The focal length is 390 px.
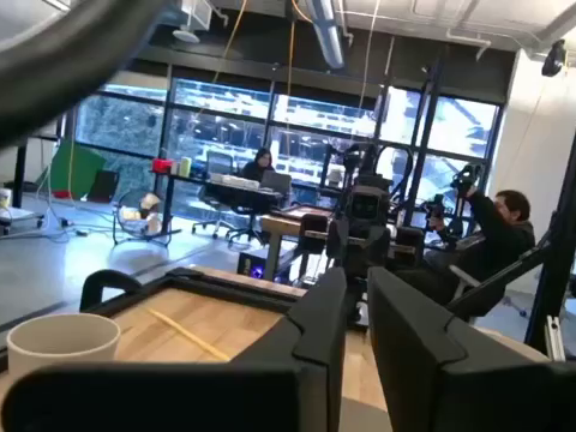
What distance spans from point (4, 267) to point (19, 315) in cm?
89.4

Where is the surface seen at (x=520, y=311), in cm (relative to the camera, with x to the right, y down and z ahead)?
(222.4, 91.4, 350.3)

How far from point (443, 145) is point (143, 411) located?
14.476ft

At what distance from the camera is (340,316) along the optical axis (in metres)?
0.077

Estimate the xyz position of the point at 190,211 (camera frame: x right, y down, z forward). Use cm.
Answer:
(-117.9, -5.1, 487.6)

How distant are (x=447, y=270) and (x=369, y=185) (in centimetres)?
184.1

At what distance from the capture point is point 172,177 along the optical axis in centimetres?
471.2

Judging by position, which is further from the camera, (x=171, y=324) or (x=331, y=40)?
(x=331, y=40)

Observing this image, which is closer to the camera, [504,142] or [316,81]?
[504,142]

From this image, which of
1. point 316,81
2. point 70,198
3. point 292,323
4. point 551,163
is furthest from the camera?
point 70,198

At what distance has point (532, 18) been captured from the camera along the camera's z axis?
130.17 inches

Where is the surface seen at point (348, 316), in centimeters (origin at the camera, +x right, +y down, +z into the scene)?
(12.0, 19.6, 75.2)

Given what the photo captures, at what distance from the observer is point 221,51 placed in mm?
4690

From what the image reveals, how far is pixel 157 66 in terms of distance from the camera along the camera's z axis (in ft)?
16.033

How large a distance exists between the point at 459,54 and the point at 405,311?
183.30 inches

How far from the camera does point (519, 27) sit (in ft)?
11.446

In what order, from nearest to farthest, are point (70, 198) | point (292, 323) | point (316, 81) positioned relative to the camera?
1. point (292, 323)
2. point (316, 81)
3. point (70, 198)

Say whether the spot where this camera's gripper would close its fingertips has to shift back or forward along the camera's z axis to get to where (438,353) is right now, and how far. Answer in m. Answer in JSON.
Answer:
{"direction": "back", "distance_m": 0.049}

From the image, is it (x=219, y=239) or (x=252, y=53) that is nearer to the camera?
(x=252, y=53)

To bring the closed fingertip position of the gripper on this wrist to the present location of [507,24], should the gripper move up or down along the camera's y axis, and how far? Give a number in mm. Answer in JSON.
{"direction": "up", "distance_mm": 1841}

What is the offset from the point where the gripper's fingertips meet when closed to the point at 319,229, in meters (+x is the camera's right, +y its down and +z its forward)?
(0.031, 0.002, 0.505)

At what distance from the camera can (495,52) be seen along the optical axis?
3.892m

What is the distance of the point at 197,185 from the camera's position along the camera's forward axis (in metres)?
4.796

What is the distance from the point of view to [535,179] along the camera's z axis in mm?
3584

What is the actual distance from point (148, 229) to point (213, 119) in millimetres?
1510

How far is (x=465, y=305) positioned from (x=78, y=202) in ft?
17.170

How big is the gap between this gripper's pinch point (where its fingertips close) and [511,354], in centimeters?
5.2
